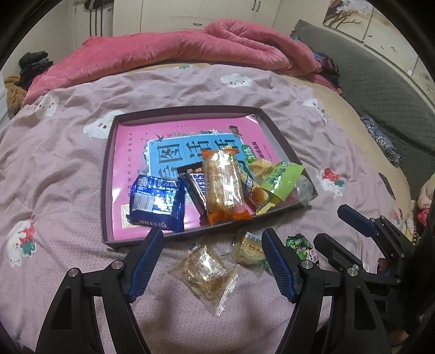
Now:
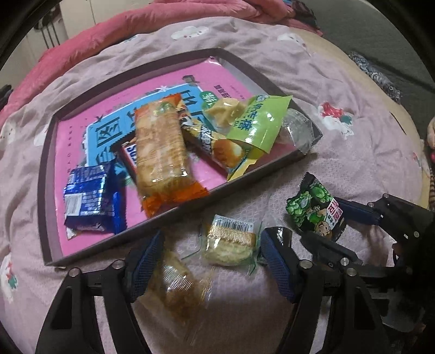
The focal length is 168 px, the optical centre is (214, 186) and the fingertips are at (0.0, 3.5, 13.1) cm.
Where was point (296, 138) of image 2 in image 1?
[301, 194]
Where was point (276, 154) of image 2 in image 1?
[287, 202]
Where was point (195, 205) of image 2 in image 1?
[236, 224]
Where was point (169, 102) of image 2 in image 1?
[232, 155]
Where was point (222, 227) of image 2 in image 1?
[250, 240]
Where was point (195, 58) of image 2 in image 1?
[240, 112]
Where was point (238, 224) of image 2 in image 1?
[259, 239]
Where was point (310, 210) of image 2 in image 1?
[299, 248]
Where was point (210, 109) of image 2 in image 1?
[252, 164]
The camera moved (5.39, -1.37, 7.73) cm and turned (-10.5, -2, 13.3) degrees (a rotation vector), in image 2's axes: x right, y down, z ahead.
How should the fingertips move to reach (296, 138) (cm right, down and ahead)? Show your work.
In image 1: (301, 194)
Lens distortion: too large to triangulate
Estimated depth ≈ 12.4 cm
Right of the camera ≈ 6.9 cm
Down from the camera ≈ -4.0 cm
Offset = (right, down, depth) - fingertips = (6.9, -4.0, 12.4) - (0.0, 3.5, 13.1) = (6.9, -7.5, -0.7) cm
Between the fingers? no
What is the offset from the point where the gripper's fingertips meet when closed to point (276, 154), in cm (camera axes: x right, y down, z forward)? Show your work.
In image 1: (287, 202)
Lens distortion: too large to triangulate
Estimated depth ≈ 13.1 cm
Right of the camera ≈ 5.1 cm
Down from the camera ≈ -2.7 cm
Offset = (right, down, depth) - fingertips = (5.1, -2.7, 13.1) - (0.0, 3.5, 13.1) = (5.1, -6.2, 0.0) cm
Between the fingers? no
